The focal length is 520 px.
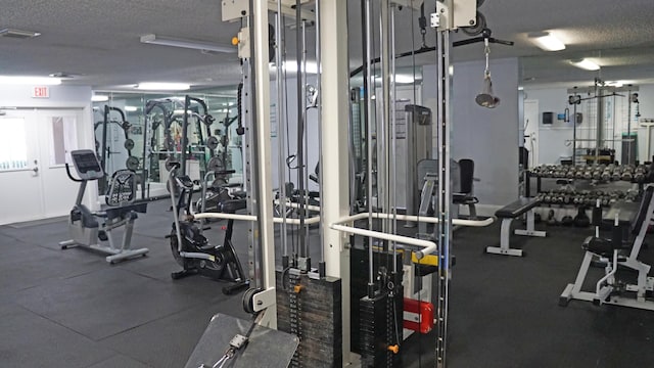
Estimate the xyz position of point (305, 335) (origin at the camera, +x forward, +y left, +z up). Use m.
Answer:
(2.23, 0.09, -0.65)

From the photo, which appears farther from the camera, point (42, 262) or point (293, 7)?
point (42, 262)

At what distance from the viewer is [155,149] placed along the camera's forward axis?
926 cm

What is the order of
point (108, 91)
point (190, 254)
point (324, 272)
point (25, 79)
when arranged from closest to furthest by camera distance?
point (324, 272) < point (190, 254) < point (25, 79) < point (108, 91)

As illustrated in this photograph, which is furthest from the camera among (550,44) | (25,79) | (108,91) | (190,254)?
(108,91)

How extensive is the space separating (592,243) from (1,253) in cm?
592

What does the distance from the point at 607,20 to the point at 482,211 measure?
325cm

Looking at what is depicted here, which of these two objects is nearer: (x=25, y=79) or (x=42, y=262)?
(x=42, y=262)

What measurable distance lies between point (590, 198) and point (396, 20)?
3763 millimetres

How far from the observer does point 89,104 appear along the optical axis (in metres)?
8.54

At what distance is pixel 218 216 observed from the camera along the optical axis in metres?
2.72

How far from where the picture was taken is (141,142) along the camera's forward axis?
951cm

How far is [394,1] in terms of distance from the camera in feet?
8.09

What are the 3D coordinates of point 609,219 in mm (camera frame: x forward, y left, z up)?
(3738, -2035, -254)

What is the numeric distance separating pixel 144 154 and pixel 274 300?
25.5 ft

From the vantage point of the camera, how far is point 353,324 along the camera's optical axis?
2398 millimetres

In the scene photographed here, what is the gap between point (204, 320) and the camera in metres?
3.61

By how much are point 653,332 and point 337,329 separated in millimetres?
2221

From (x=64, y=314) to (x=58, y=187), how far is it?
204 inches

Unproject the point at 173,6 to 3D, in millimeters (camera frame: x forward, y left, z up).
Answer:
(3297, 977, 1126)

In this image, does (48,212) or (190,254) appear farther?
(48,212)

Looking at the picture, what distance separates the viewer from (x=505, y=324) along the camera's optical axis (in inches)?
132

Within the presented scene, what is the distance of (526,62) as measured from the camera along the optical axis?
6.90 metres
